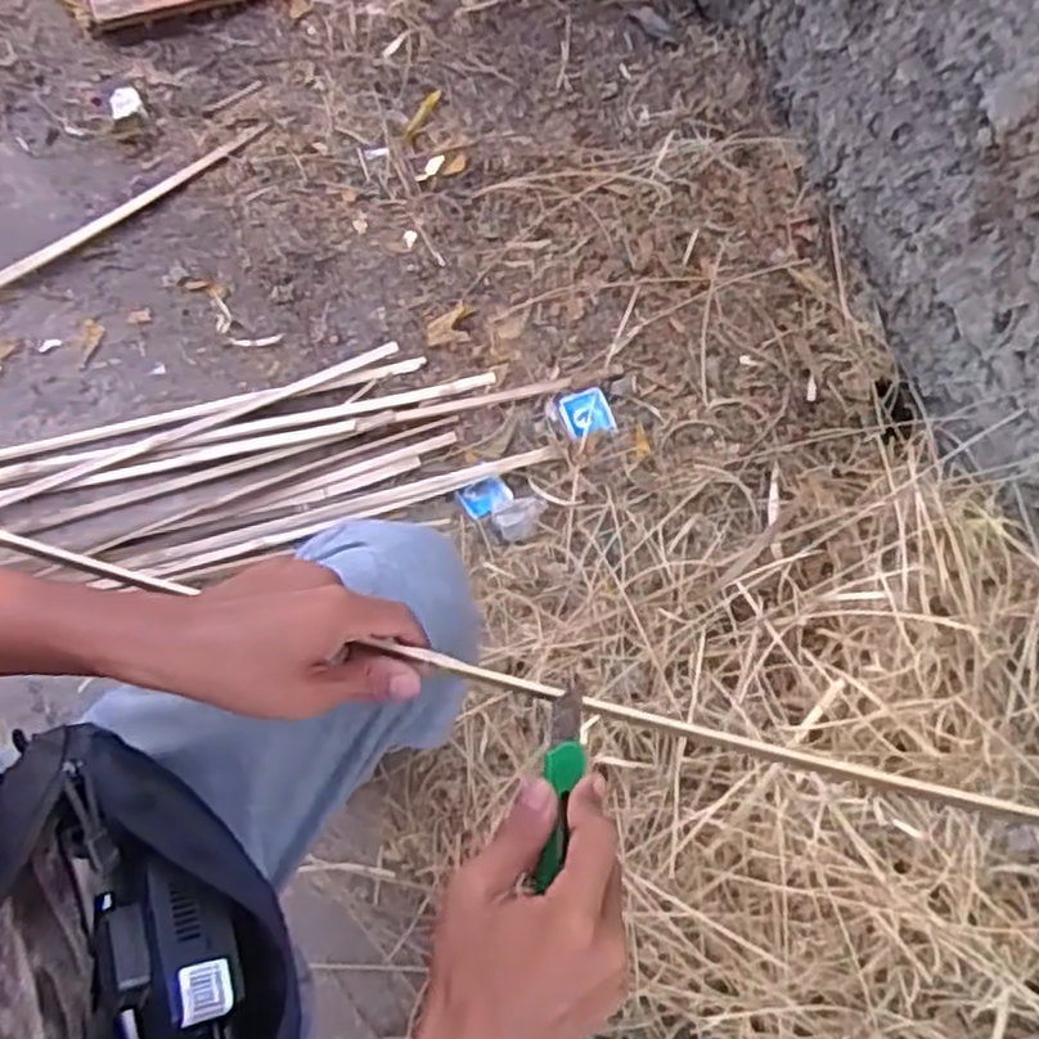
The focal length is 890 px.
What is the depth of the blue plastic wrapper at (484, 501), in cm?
110.4
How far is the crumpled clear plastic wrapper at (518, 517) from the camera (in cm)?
108.9
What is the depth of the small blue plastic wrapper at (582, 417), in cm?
113.6
